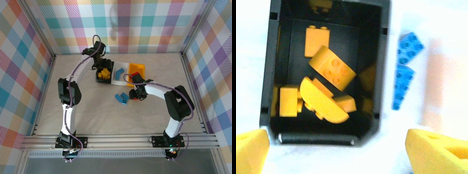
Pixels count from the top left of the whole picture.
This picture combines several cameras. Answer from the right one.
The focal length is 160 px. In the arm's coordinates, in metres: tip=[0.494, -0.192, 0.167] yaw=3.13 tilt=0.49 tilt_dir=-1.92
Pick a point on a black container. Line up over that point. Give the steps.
Black container: at (269, 60)
Where the gripper would land: (323, 110)
Offset right in the picture: about -0.053 m
Offset up in the picture: about 0.052 m
Picture right, in the arm's axes = (cos(yaw), sin(yaw)) = (cos(3.13), sin(3.13)) = (-1.000, 0.012)
Picture up, in the arm's axes = (-sin(yaw), cos(yaw)) = (-0.012, -1.000)
Move = offset right * picture right + offset up * picture up = -0.053 * (-1.000, 0.012) + 0.052 * (-0.012, -1.000) = (0.052, -0.053) m
Goal = tip + move = (0.494, -0.192) + (0.052, -0.053) = (0.546, -0.245) m
Distance to move = sqrt(0.052^2 + (-0.053)^2) = 0.074 m
Lined up before moving (within 0.02 m)? 0.074 >= 0.02, so no
